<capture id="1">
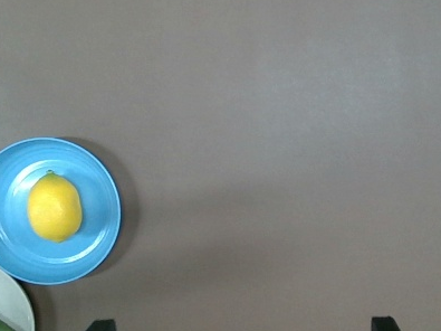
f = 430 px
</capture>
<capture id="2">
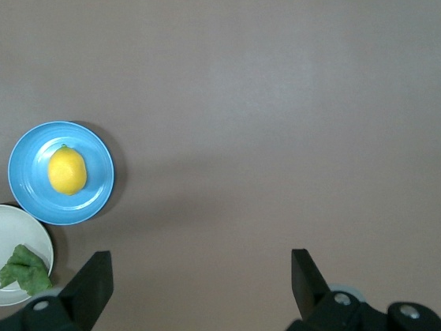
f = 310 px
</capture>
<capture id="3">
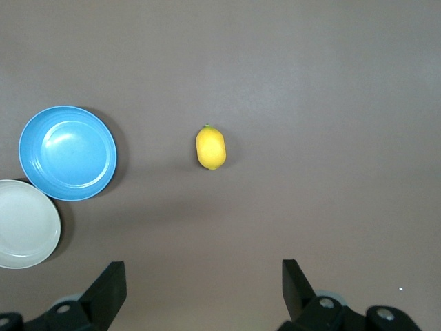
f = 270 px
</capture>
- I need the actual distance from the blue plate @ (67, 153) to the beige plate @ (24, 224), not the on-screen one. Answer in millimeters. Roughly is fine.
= 187
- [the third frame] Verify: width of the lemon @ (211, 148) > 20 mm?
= Yep
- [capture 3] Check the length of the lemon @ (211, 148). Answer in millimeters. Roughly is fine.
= 94
